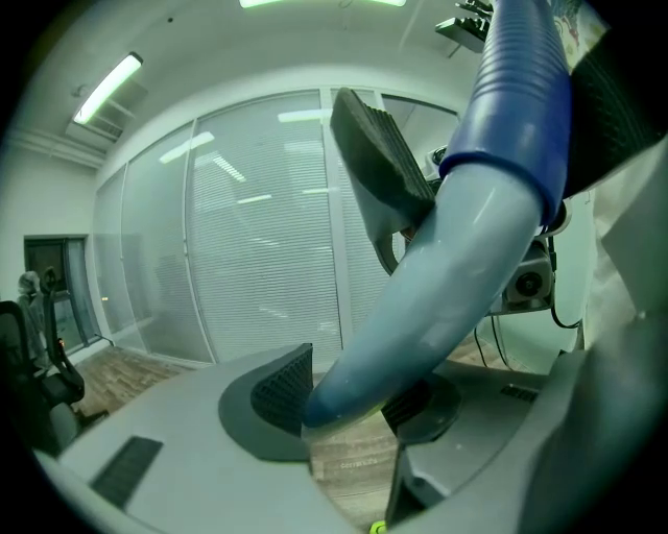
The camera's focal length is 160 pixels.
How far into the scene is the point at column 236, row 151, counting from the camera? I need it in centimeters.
about 95.9 cm
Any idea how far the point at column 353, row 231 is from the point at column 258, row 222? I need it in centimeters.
about 68.9 cm
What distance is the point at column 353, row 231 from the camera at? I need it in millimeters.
about 1099 mm
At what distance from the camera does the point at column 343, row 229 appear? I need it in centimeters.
about 108.9 cm
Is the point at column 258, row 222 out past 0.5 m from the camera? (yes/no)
yes
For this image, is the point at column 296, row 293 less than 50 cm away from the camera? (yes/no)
no
